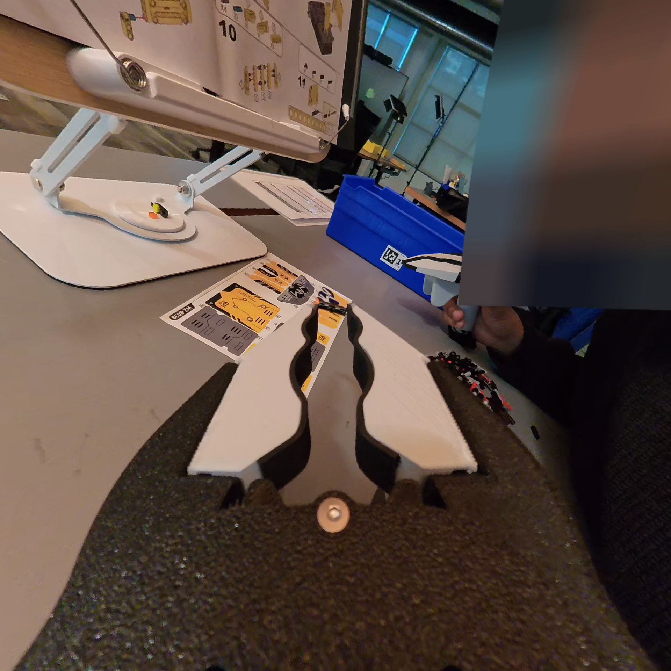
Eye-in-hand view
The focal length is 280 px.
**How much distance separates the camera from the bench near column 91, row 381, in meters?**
Around 0.161 metres.

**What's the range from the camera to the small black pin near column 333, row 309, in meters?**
Close to 0.318 metres.

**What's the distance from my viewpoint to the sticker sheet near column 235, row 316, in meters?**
Close to 0.255 metres.

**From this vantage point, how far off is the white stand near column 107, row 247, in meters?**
Depth: 0.240 metres.

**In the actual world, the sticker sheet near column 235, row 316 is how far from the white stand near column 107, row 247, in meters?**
About 0.120 metres apart.

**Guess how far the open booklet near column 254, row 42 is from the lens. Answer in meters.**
Looks like 0.198 metres.

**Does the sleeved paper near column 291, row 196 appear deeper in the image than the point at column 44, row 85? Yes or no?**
Yes.

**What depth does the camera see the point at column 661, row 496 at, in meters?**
Roughly 0.190 metres from the viewpoint.

